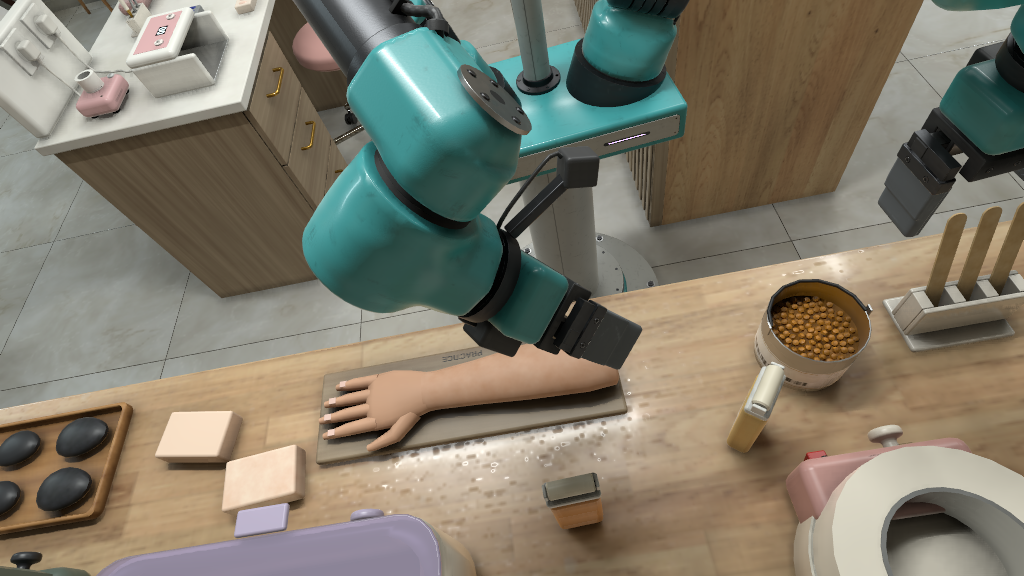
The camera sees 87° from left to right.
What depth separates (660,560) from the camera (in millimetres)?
545

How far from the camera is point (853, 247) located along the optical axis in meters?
1.686

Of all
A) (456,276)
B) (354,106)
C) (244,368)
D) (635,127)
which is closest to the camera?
(354,106)

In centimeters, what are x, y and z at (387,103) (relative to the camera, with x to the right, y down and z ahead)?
(-6.5, -9.7, 28.3)

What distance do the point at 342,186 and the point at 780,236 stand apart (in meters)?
1.744

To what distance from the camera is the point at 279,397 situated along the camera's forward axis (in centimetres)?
72.5

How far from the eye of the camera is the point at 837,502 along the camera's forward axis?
1.460 feet

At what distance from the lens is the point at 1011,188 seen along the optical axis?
5.590ft

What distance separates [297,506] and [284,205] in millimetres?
1236

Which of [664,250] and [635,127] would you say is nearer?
[635,127]

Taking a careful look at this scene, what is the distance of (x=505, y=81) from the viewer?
1.007 metres

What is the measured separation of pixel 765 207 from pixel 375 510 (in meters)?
1.692

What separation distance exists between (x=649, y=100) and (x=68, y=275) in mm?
2449

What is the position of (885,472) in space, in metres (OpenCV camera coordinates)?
(0.311, 0.154, 0.451)

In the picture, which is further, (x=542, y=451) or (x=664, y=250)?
(x=664, y=250)

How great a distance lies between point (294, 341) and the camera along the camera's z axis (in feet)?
6.099

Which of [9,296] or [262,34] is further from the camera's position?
[9,296]

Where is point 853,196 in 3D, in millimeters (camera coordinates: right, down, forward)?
(1130, -303, 1789)

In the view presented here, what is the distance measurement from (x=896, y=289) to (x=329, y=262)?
0.670 m

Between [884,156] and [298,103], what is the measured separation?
6.439 ft

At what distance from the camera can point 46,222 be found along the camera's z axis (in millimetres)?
2460

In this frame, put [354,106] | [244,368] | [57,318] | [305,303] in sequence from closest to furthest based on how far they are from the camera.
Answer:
[354,106] → [244,368] → [305,303] → [57,318]

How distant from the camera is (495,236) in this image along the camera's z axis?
357mm
